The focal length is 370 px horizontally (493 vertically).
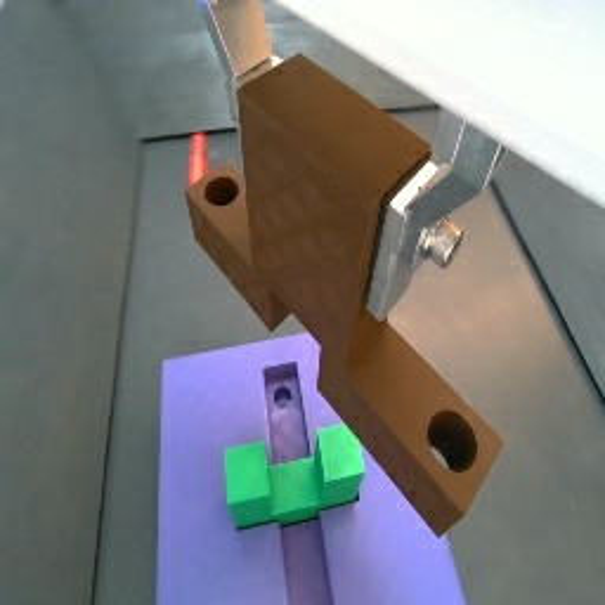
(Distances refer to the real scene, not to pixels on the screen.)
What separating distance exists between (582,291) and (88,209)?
0.611 metres

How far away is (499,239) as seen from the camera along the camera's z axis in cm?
51.4

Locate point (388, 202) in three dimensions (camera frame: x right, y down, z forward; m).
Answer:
(0.029, -0.024, 0.115)

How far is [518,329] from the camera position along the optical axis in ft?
1.468

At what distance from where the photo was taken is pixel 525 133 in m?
0.063

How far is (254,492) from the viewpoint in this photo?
0.856 ft

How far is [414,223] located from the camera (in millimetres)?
112

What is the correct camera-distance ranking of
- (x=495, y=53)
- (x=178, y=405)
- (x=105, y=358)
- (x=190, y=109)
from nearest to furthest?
(x=495, y=53), (x=178, y=405), (x=105, y=358), (x=190, y=109)

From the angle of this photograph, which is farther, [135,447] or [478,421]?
[135,447]

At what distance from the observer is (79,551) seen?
325 millimetres

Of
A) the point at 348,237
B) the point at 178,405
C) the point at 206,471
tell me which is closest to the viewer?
the point at 348,237

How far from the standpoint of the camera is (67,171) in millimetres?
463

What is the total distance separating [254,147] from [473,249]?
44.6 cm

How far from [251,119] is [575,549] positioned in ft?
1.338

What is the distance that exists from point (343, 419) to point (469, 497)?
0.067 meters

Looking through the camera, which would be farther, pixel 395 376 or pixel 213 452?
pixel 213 452

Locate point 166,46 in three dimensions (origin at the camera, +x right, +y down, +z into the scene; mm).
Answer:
(-207, -312, 590)

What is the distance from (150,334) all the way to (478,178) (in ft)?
1.378

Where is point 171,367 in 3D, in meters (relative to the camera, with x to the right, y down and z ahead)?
(-0.122, 0.046, 0.365)

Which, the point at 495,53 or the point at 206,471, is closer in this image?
the point at 495,53

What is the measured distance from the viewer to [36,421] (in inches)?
13.21

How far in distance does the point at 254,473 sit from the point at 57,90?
485 millimetres

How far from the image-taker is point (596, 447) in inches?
15.03
